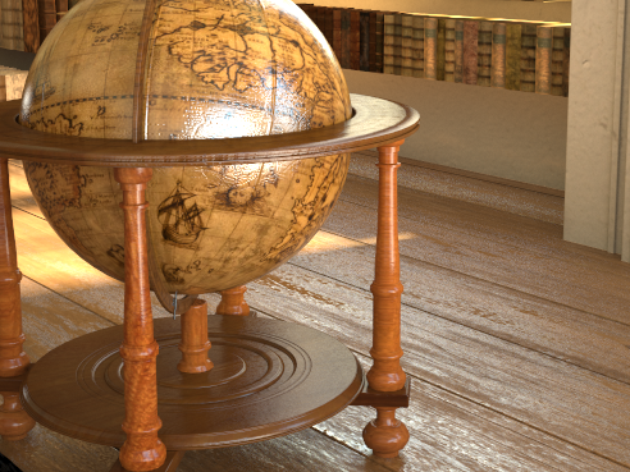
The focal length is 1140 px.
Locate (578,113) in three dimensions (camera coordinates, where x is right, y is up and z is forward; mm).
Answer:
(1270, 593, 5420)

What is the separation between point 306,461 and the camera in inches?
129

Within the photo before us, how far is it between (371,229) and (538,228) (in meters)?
0.86

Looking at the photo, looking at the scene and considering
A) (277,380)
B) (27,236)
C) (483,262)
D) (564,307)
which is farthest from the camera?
(27,236)

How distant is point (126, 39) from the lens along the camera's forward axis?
9.03 feet

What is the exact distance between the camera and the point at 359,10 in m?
7.19

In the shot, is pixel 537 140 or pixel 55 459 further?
pixel 537 140

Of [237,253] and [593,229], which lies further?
[593,229]

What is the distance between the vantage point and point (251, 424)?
293cm

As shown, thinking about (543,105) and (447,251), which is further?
(543,105)

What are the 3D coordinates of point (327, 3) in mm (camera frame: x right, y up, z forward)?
(89, 1709, 8238)

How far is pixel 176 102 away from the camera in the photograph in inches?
106

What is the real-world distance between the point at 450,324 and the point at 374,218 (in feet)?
5.78

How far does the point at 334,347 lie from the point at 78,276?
1959mm

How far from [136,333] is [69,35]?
78cm

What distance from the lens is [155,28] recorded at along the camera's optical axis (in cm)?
275

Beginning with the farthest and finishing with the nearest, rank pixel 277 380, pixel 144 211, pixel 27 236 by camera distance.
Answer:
pixel 27 236 > pixel 277 380 > pixel 144 211

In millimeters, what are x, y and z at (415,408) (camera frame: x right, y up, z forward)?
(319, -545, 3631)

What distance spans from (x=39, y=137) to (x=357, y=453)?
1312 millimetres

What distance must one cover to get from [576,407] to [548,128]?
3.41 m

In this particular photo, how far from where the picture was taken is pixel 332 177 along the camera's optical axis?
2.97m

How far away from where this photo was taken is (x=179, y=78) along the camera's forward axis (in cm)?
270

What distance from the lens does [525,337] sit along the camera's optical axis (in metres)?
4.26
